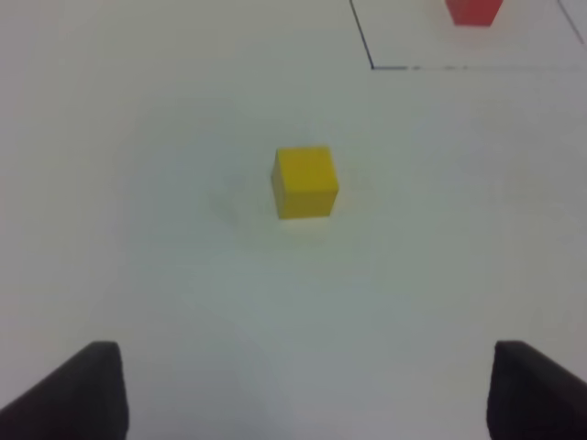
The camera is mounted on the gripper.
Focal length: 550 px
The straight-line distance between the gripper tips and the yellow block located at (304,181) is 269 mm.
